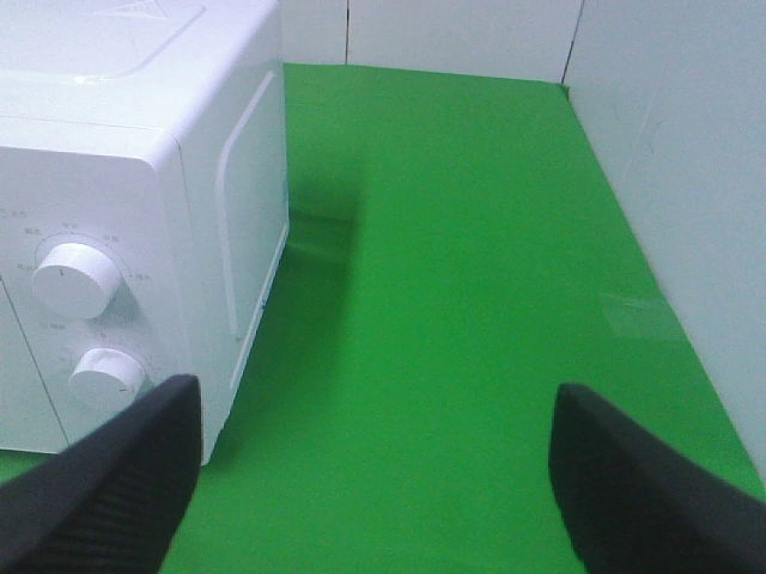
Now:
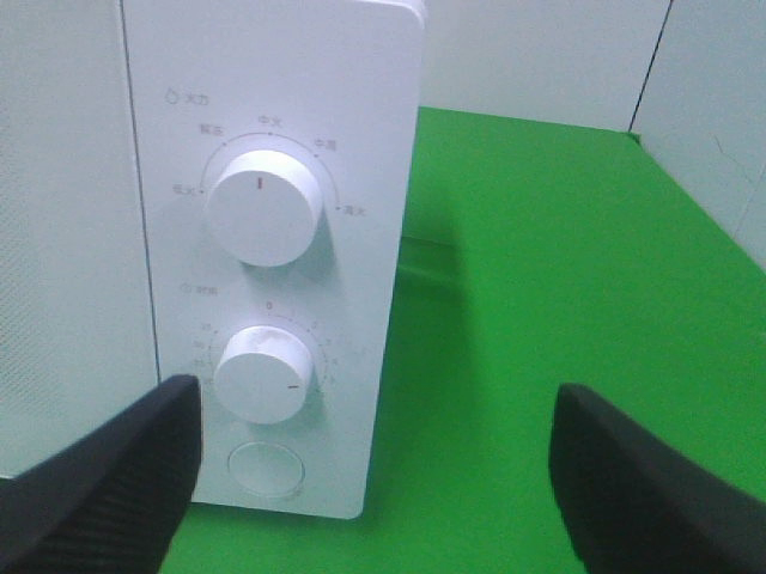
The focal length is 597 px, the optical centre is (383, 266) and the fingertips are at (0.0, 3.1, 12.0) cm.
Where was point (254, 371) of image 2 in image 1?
[93, 381]
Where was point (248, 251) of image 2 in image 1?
[67, 312]
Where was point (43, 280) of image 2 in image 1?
out of view
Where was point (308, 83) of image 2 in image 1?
[87, 203]
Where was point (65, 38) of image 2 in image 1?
out of view
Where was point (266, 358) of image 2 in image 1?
[99, 373]
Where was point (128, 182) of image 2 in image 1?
out of view
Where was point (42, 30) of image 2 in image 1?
out of view
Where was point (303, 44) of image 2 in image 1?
[77, 181]
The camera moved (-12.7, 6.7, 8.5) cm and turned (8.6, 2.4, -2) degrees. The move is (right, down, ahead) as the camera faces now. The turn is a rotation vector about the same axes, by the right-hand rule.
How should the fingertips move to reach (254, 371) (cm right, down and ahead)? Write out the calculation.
Match in image 1: (93, 381)
Lens distortion: small
With the camera's turn undone = (93, 381) rotated by (-8.6, -2.4, 2) degrees = (43, 470)
Disparity in x = 43 - 254 = -211 px
Pixels from centre = 43 - 383 = -340 px
Depth = (focal length * move right - pixels from centre * move ahead) / disparity = (597 * (-12.7) - (-340) * 8.5) / (-211) = (-7581.9 - (-2890)) / (-211) = -4691.9 / (-211) = 22.2 cm
Right of the camera = (x - centre x) * depth / focal length = (254 - 383) * 22.2 / 597 = -4.8 cm
Down from the camera = (y - centre y) * depth / focal length = (371 - 266) * 22.2 / 597 = 3.9 cm
Offset = (right, down, depth) - fingertips = (-4.8, 3.9, 22.2) - (0.0, 3.1, 12.0) = (-4.8, 0.8, 10.2) cm
Between the fingers? no
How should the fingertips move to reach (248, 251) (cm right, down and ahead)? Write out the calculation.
Match in image 1: (67, 312)
Lens distortion: small
With the camera's turn undone = (67, 312) rotated by (-8.6, -2.4, 2) degrees = (24, 394)
Disparity in x = 24 - 248 = -224 px
Pixels from centre = 24 - 383 = -359 px
Depth = (focal length * move right - pixels from centre * move ahead) / disparity = (597 * (-12.7) - (-359) * 8.5) / (-224) = (-7581.9 - (-3051.5)) / (-224) = -4530.4 / (-224) = 20.2 cm
Right of the camera = (x - centre x) * depth / focal length = (248 - 383) * 20.2 / 597 = -4.6 cm
Down from the camera = (y - centre y) * depth / focal length = (251 - 266) * 20.2 / 597 = -0.5 cm
Offset = (right, down, depth) - fingertips = (-4.6, -0.5, 20.2) - (0.0, 3.1, 12.0) = (-4.6, -3.6, 8.2) cm
Between the fingers? no
